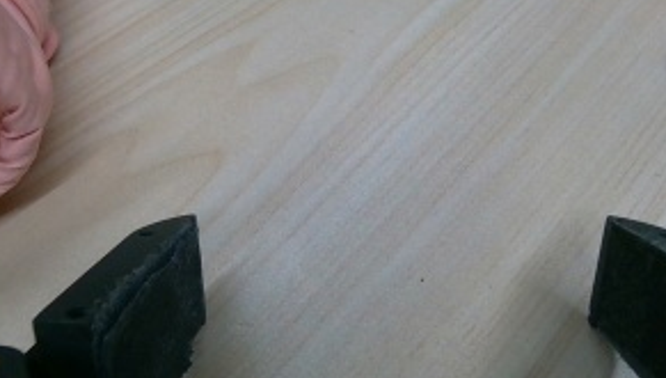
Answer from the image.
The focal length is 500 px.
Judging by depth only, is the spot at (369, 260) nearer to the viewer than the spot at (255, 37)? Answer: yes
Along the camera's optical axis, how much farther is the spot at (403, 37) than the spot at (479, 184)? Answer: With the spot at (479, 184) set to zero depth, the spot at (403, 37) sits at 2.5 centimeters.
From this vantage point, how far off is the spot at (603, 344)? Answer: The estimated depth of the spot at (603, 344) from the camera is 9.6 centimeters.
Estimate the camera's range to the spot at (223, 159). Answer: The camera is separated from the spot at (223, 159) by 12.3 centimeters.
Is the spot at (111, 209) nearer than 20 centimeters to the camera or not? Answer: yes
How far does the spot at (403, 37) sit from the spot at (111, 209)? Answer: The Euclidean distance from the spot at (111, 209) to the spot at (403, 37) measures 8.9 centimeters.
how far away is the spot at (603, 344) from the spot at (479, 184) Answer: The real-world distance between the spot at (479, 184) and the spot at (603, 344) is approximately 4.3 centimeters.
